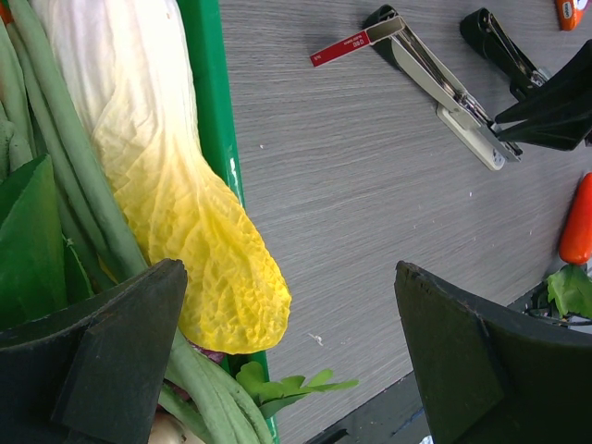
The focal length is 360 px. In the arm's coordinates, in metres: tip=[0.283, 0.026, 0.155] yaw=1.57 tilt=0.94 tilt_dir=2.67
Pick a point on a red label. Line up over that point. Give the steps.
Red label: pixel (358, 41)
Spot straight below the gripper: (245, 254)
Gap right in the picture ~ 0.111 m
Gap up in the picture ~ 0.144 m
Picture right, in the arm's axes = (cos(yaw), sin(yaw)) = (cos(1.57), sin(1.57)) = (0.001, 1.000)
Picture up, in the arm's axes = (-sin(yaw), cos(yaw)) = (-1.000, 0.001)
Move = gap right * picture right + gap up * picture up = 0.111 * (0.001, 1.000) + 0.144 * (-1.000, 0.001) = (-0.144, 0.111) m
New position = tip + move = (0.283, 0.026) + (-0.144, 0.111) = (0.139, 0.137) m
Length of the move = sqrt((-0.144)**2 + 0.111**2) = 0.182 m
Lined up before moving (within 0.02 m)? 0.182 >= 0.02, so no
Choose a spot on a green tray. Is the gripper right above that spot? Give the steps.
Green tray: pixel (200, 14)
Spot straight below the gripper: (245, 254)
Gap right in the picture ~ -0.009 m
Gap up in the picture ~ 0.131 m
Picture right, in the arm's axes = (cos(yaw), sin(yaw)) = (cos(1.57), sin(1.57)) = (0.001, 1.000)
Picture up, in the arm's axes = (-sin(yaw), cos(yaw)) = (-1.000, 0.001)
Move = gap right * picture right + gap up * picture up = -0.009 * (0.001, 1.000) + 0.131 * (-1.000, 0.001) = (-0.131, -0.009) m
New position = tip + move = (0.283, 0.026) + (-0.131, -0.009) = (0.152, 0.017) m
Length of the move = sqrt((-0.131)**2 + (-0.009)**2) = 0.131 m
Lined up (within 0.02 m)? 0.131 >= 0.02, so no
